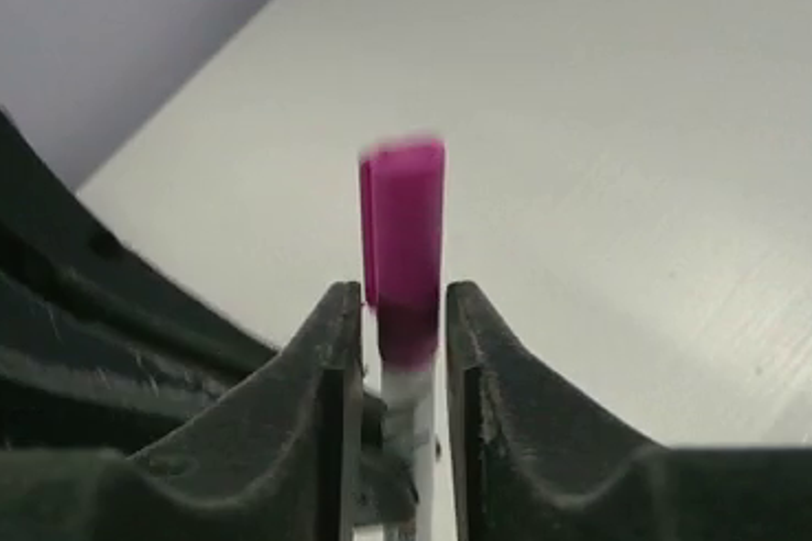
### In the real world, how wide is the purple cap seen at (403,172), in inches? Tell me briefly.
The true width of the purple cap seen at (403,172) is 0.5 inches.

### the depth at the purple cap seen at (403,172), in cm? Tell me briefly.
The camera sees the purple cap seen at (403,172) at a depth of 13.0 centimeters.

